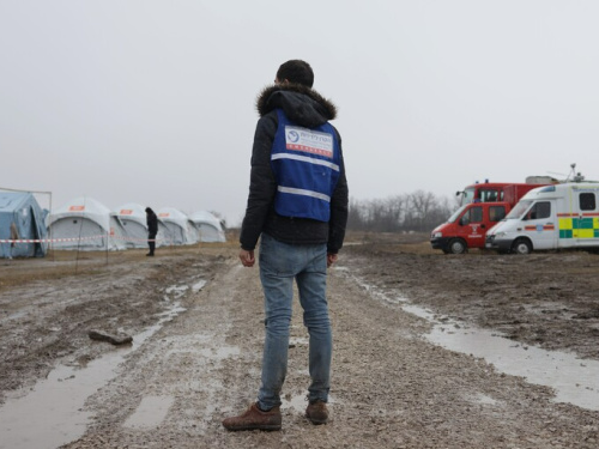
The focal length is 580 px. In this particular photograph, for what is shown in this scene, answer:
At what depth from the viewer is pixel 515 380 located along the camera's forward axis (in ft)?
14.8

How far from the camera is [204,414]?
356 centimetres

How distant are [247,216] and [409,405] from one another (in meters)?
1.62

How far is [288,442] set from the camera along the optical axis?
9.97 ft

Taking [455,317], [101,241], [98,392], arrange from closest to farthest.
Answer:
[98,392] < [455,317] < [101,241]

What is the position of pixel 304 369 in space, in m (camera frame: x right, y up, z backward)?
(0.05, -1.19, -4.75)

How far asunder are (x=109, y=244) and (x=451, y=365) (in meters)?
31.1

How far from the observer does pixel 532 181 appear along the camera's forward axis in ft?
84.2

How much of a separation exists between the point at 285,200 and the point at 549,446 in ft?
6.19

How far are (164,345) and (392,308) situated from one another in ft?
14.3

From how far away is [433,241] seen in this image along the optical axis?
79.4ft

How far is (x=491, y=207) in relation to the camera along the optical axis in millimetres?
23357

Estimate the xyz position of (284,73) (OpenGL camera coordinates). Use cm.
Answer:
(-9, 91, -351)

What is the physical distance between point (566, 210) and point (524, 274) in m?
7.34

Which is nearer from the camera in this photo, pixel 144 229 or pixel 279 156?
pixel 279 156

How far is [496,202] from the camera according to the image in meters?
23.6

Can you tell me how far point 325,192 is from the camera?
3.39 metres

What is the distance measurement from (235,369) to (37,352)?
2242 mm

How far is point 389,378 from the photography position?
14.3 feet

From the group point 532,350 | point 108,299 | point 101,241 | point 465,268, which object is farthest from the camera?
point 101,241

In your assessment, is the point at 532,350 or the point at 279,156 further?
the point at 532,350

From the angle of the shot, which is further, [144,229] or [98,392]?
[144,229]

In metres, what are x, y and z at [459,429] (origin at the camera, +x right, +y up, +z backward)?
(0.89, -1.14, -3.22)
